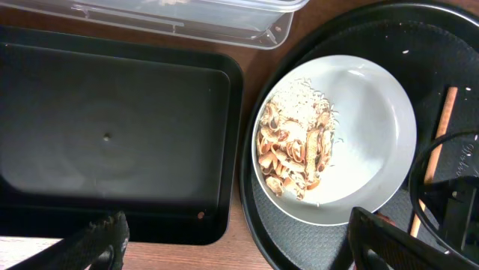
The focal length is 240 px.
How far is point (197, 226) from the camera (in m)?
0.271
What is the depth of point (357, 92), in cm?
27.3
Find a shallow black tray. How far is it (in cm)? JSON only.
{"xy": [120, 109], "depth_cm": 25.3}
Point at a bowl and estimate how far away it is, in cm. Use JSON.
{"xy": [363, 176], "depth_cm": 28.9}
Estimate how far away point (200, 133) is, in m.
0.264
